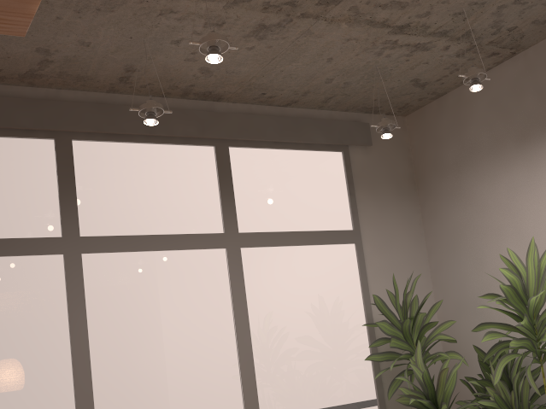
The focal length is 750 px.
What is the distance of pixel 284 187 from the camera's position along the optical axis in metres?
5.23

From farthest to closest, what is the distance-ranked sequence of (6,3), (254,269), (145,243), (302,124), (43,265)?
(302,124) → (254,269) → (145,243) → (43,265) → (6,3)

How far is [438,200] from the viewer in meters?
5.58

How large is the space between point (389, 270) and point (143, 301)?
187cm

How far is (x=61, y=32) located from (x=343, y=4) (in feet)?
4.73

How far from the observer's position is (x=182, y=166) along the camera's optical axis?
4910 mm

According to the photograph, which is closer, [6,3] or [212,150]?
[6,3]

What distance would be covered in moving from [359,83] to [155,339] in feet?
7.05

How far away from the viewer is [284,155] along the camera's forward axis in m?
5.30

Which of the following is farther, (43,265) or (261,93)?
(261,93)

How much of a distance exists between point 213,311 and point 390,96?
202 centimetres

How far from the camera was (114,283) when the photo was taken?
4514 millimetres

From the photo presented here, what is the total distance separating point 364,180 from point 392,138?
473 millimetres

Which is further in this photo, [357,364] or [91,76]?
[357,364]

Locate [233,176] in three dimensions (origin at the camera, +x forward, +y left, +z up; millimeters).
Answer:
(5068, 258, 186)

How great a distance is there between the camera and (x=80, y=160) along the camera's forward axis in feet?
15.1

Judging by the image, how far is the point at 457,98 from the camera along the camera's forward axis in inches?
213

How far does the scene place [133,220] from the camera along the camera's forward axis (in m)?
4.67

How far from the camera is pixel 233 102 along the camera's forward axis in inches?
205

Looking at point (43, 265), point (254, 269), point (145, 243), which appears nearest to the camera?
point (43, 265)

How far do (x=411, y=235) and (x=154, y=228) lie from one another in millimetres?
2018

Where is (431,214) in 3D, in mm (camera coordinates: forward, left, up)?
(5655, -1199, -77)

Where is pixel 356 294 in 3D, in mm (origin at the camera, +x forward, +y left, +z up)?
(5296, -593, -636)
